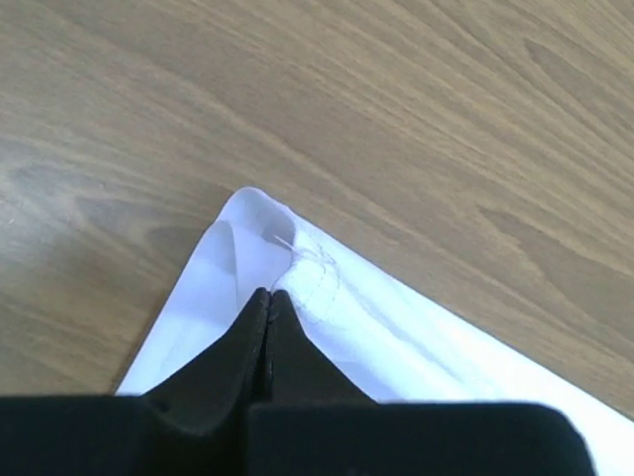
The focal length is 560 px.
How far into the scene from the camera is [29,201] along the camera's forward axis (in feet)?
0.627

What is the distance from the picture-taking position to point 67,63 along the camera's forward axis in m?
0.198

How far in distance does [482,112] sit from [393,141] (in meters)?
0.055

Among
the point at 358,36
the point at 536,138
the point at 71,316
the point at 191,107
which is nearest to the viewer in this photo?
the point at 71,316

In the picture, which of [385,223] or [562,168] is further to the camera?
[562,168]

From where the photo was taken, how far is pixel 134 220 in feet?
0.675

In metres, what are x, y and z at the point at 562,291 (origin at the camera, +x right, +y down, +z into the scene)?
(0.128, 0.028, 0.295)

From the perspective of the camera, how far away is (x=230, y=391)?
0.081 metres

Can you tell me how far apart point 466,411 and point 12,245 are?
0.192m

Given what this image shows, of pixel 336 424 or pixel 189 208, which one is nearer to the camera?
pixel 336 424

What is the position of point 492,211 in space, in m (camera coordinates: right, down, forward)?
(0.086, -0.013, 0.277)

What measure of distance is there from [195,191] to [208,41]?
61mm

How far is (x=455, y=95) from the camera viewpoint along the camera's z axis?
27.1cm

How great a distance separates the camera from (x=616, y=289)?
31.1 centimetres

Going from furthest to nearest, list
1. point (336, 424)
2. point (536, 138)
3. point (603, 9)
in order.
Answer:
point (603, 9) > point (536, 138) > point (336, 424)

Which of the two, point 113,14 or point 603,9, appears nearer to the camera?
point 113,14

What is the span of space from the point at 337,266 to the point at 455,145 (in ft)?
0.284

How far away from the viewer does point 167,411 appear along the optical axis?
7.1cm

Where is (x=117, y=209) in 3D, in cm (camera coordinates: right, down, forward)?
(-7.4, -1.1, 20.3)

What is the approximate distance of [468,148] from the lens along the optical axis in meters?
0.273

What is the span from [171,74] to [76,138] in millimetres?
44

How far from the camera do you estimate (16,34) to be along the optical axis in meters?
0.191

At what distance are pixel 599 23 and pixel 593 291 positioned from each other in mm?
150
